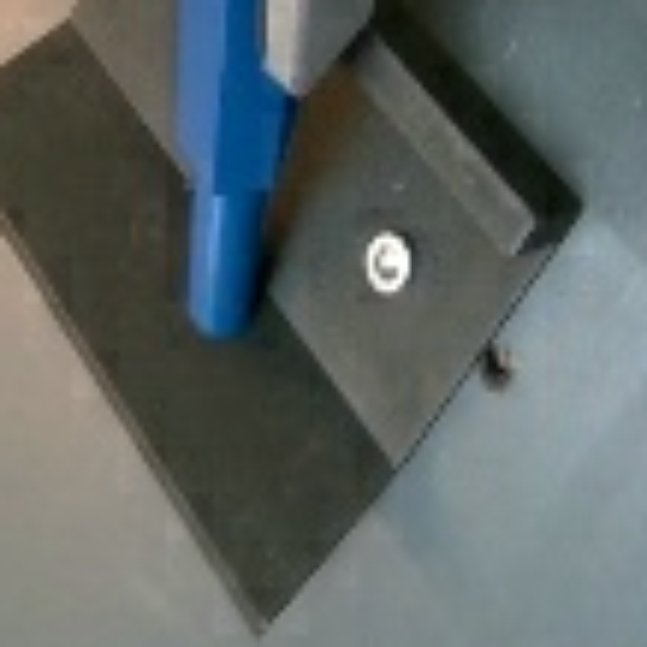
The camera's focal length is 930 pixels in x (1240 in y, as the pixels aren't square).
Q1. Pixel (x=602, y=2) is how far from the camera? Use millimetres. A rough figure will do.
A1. Approx. 190 millimeters

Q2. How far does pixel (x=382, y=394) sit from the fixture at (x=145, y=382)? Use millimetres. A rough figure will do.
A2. Approx. 52 millimeters

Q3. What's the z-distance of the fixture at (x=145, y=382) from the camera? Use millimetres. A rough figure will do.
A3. Approx. 202 millimeters

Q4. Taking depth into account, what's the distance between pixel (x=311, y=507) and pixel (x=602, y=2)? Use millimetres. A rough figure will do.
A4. Approx. 98 millimeters

